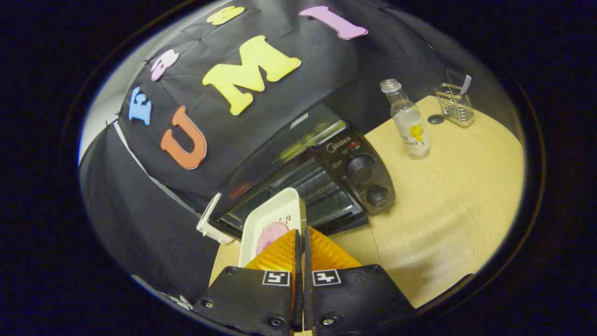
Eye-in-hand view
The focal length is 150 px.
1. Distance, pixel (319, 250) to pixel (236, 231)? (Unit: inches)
11.4 in
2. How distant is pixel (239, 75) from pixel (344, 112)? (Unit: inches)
17.7 in
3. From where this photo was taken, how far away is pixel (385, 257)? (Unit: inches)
6.7 in
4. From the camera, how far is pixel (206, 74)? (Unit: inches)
16.7 in
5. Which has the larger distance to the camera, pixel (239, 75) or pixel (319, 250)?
Pixel (239, 75)
